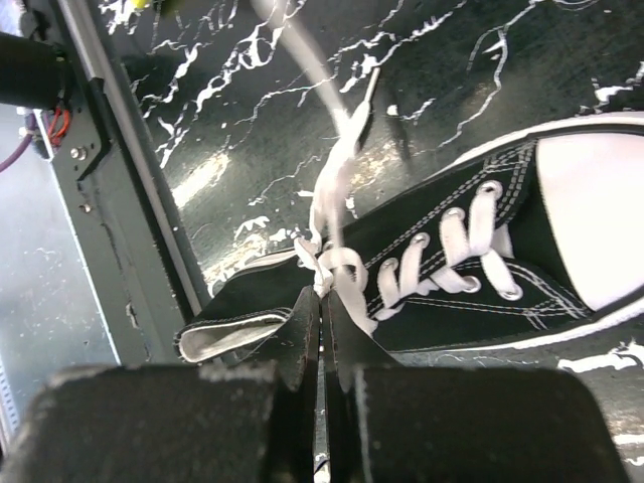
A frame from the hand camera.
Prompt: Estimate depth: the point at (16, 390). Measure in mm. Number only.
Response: 576

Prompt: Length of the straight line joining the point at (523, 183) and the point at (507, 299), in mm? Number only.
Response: 48

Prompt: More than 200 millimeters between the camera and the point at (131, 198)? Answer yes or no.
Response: yes

